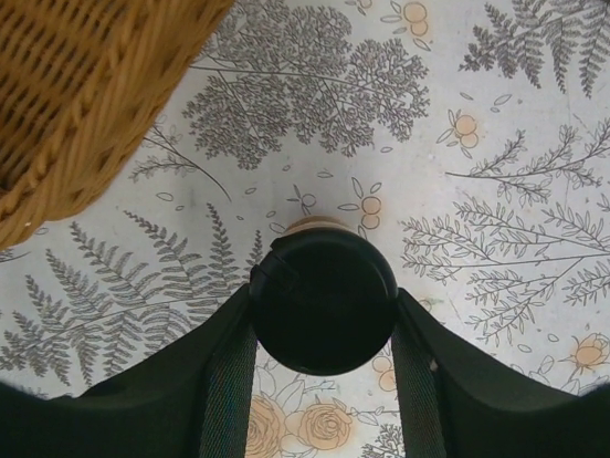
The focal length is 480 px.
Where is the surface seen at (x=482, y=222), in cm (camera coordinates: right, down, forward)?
(9.0, -0.3, 23.5)

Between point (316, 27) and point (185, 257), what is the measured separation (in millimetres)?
132

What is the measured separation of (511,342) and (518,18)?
0.162m

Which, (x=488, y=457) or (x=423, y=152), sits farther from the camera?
(x=423, y=152)

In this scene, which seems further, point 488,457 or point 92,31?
point 92,31

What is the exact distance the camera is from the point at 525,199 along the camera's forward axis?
0.232m

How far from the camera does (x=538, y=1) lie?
225mm

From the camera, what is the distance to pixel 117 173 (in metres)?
0.243

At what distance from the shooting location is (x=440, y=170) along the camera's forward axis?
0.769ft

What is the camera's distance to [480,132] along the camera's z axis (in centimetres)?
23.1

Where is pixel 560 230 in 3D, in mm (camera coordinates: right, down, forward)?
(130, 1, 232)

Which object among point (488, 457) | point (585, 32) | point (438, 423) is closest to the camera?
point (488, 457)

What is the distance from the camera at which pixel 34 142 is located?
0.785 feet

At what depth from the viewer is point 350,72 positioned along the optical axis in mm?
234

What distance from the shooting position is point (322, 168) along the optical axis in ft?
0.784

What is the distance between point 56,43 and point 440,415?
240mm

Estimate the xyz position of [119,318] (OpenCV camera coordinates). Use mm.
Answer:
(-96, 47, 253)

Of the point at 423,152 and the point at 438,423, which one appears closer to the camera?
the point at 438,423

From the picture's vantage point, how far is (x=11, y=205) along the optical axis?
18.6 cm

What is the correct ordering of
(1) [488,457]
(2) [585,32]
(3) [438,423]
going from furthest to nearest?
(2) [585,32] → (3) [438,423] → (1) [488,457]

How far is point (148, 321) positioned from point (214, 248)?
5.2 centimetres

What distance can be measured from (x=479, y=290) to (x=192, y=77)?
0.179 m

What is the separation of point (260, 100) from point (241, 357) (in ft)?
0.515
